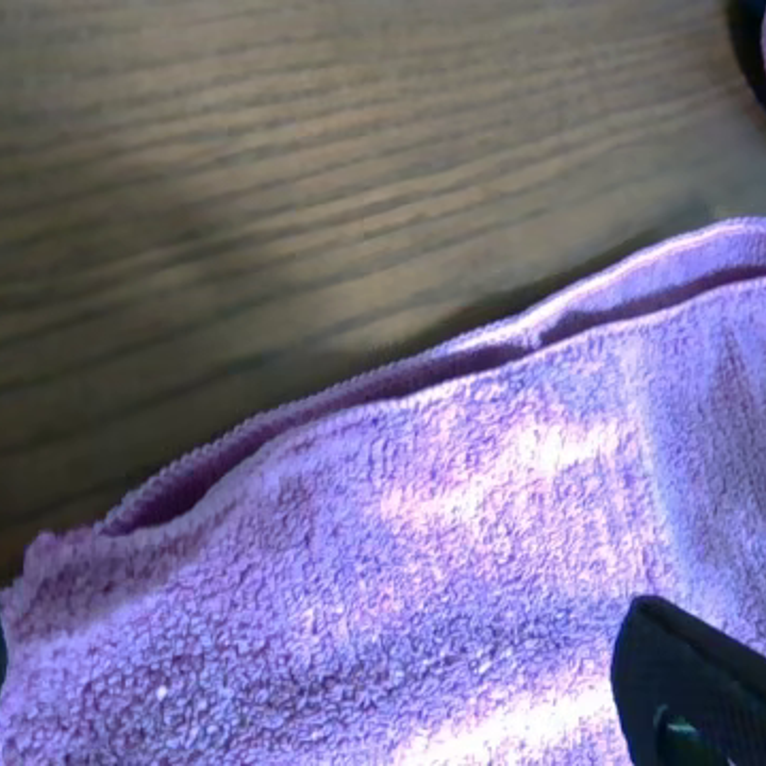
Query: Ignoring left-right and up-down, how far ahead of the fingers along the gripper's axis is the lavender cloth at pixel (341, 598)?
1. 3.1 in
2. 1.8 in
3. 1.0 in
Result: 2
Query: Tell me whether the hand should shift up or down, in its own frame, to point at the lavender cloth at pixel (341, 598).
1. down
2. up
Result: 1
